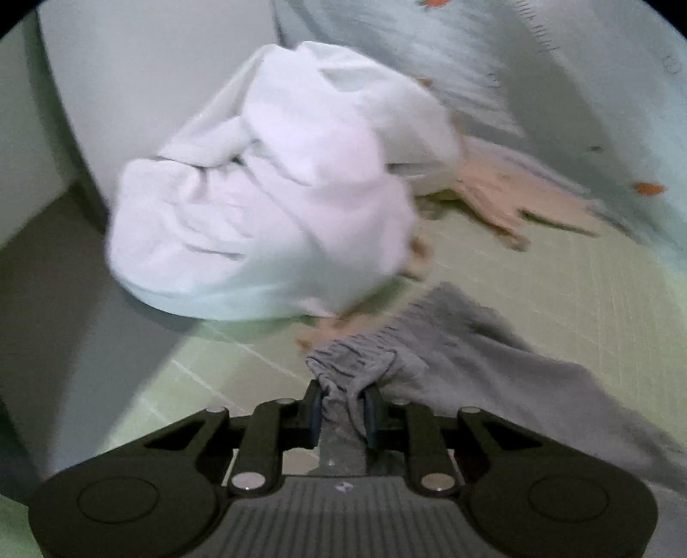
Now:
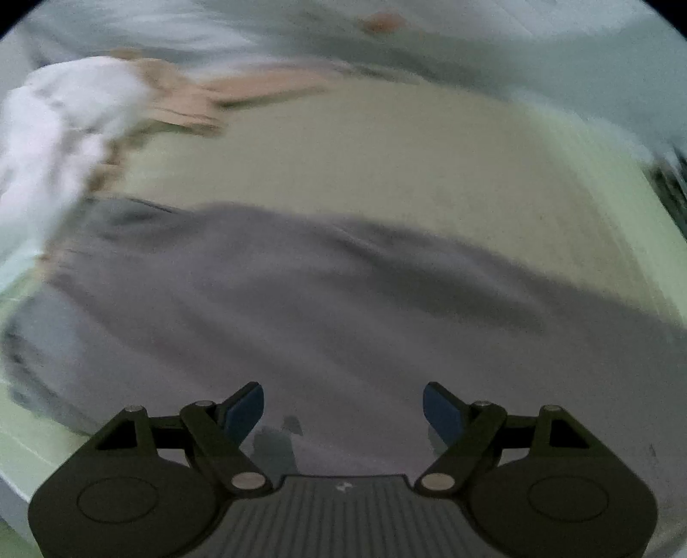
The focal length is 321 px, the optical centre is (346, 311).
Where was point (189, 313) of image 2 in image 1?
hidden
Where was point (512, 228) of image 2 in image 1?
out of view
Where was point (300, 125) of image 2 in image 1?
[591, 278]
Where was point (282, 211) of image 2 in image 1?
[600, 387]
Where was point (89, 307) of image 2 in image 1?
hidden
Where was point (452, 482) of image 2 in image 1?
on the gripper
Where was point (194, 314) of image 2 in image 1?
hidden
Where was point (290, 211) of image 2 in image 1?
[604, 388]
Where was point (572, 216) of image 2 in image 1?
out of view
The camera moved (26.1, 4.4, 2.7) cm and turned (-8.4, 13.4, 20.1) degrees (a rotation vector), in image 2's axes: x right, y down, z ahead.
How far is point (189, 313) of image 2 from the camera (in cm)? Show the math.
In image 1: hidden, so can't triangulate
Depth ≈ 22.5 cm
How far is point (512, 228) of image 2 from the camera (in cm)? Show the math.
In image 1: out of view, so can't triangulate
Depth ≈ 28.1 cm
